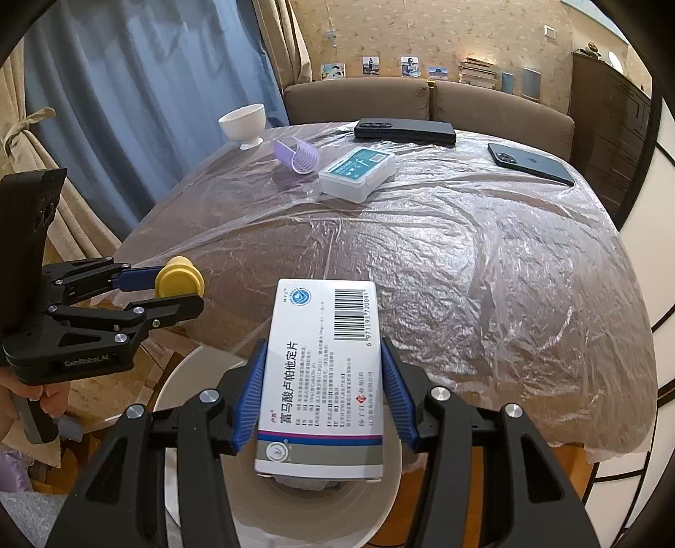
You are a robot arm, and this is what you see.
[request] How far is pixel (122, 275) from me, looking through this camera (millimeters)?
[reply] 153 millimeters.
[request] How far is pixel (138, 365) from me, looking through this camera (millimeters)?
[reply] 929 millimeters.
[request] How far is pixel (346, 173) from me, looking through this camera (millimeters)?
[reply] 250 millimeters.
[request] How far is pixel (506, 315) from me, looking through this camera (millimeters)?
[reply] 154 millimeters.
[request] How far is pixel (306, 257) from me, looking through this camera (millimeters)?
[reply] 221 millimeters.
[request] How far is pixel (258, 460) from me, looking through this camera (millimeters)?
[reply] 80 millimeters.
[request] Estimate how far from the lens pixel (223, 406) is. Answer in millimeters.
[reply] 74 millimeters.
